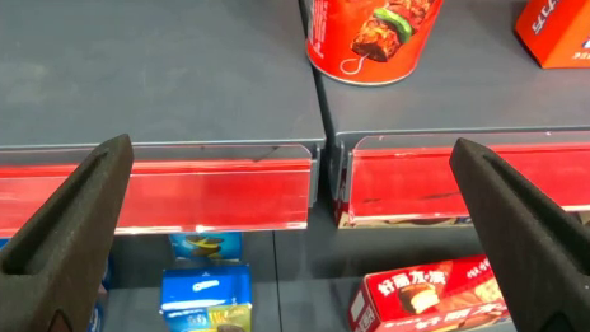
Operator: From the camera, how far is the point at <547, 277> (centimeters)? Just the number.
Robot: 8.6
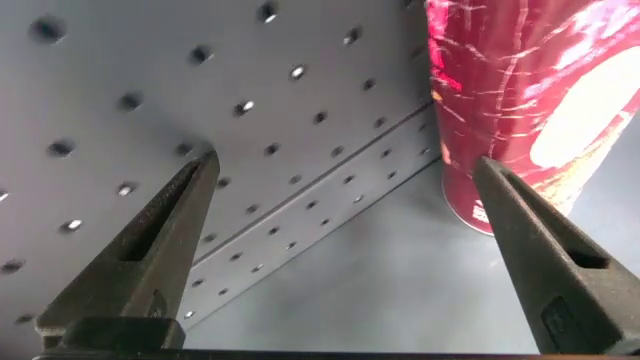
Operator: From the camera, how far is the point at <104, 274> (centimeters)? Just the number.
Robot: 7.3
